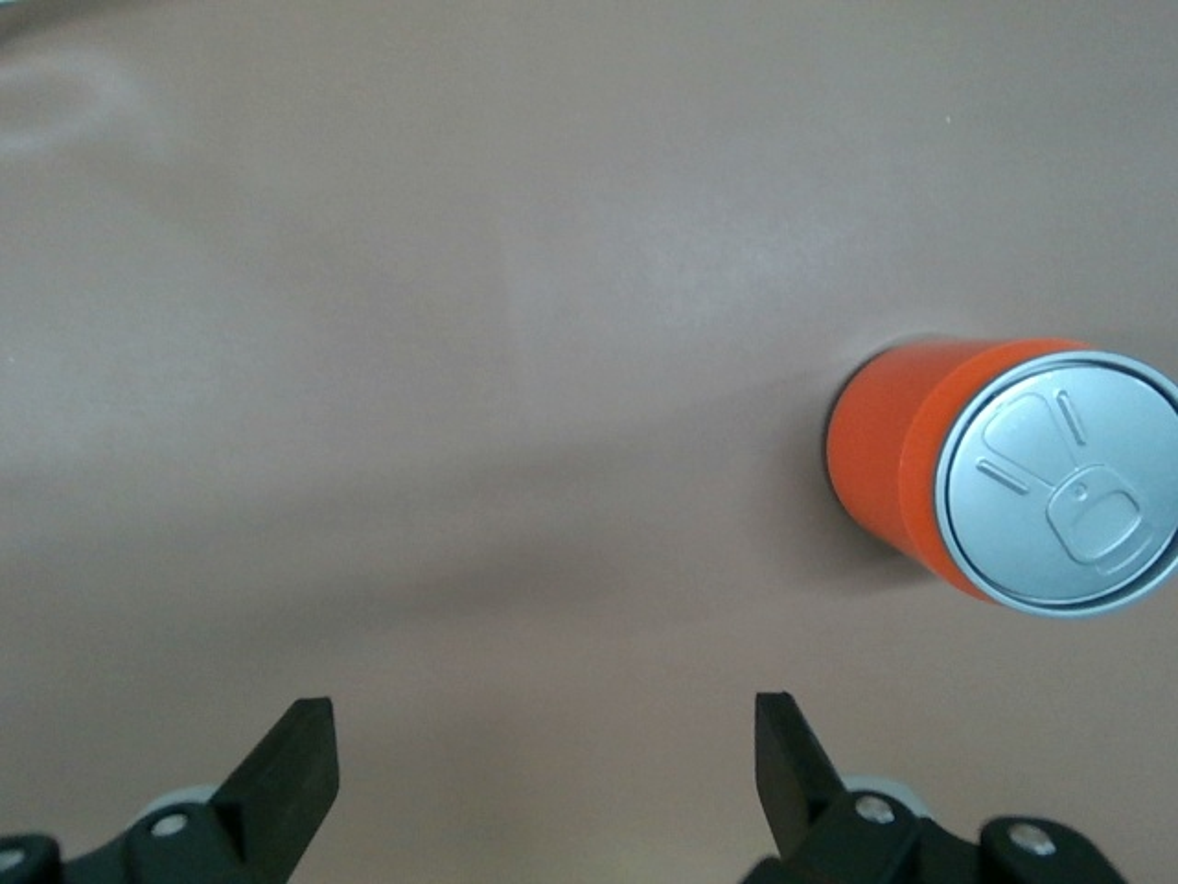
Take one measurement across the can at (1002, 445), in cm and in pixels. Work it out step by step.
True size ≈ 16.4 cm
Endpoints: (1002, 341), (1002, 603)
Size in the image = 603 - 341 = 262 px
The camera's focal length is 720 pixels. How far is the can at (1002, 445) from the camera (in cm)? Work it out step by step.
Depth = focal length * true size / size in the image = 720 * 16.4 / 262 = 45.1 cm
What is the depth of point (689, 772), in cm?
67.8
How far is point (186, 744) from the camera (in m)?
0.691
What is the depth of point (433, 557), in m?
0.654
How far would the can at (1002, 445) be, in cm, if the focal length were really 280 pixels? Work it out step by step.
Depth = focal length * true size / size in the image = 280 * 16.4 / 262 = 17.5 cm
